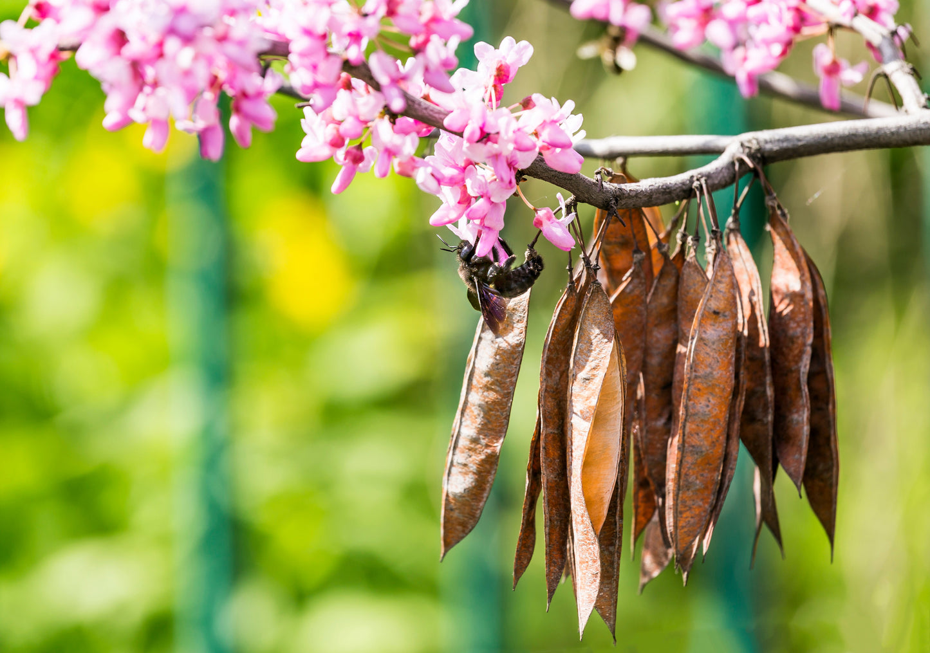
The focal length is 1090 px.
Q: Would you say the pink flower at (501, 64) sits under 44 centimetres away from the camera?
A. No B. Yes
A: B
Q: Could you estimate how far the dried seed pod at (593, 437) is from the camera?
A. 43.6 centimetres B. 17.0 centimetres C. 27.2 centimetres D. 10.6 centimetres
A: C
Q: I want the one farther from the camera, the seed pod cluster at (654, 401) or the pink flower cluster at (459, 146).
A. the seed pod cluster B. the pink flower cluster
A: A
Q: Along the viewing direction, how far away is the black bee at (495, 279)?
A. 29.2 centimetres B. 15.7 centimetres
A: A
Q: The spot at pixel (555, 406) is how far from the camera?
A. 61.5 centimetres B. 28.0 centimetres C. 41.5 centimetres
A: B
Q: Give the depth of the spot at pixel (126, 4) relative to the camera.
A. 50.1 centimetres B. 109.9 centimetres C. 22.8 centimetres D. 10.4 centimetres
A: C
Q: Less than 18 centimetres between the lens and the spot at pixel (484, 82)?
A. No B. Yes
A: A
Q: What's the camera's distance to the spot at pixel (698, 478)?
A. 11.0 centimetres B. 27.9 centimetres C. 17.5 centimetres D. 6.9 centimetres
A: B
